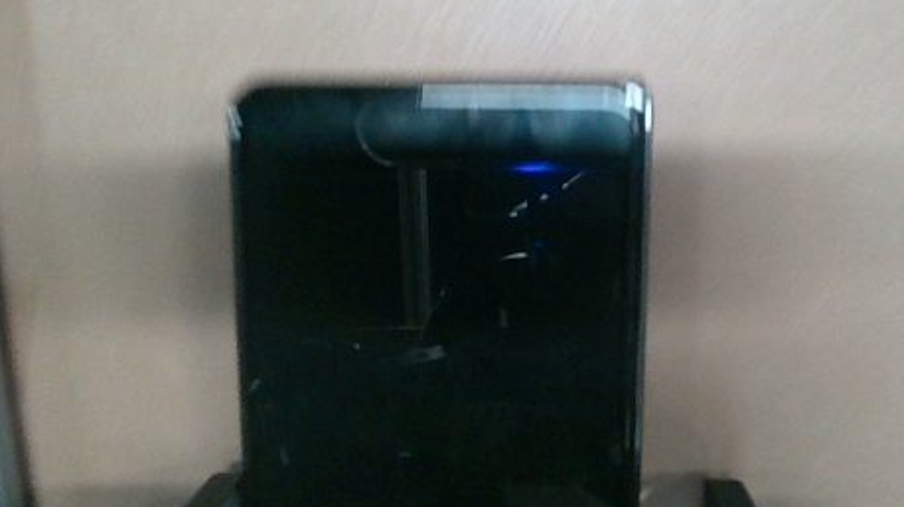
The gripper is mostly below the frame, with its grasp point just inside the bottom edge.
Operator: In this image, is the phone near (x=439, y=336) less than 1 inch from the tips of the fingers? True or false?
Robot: False.
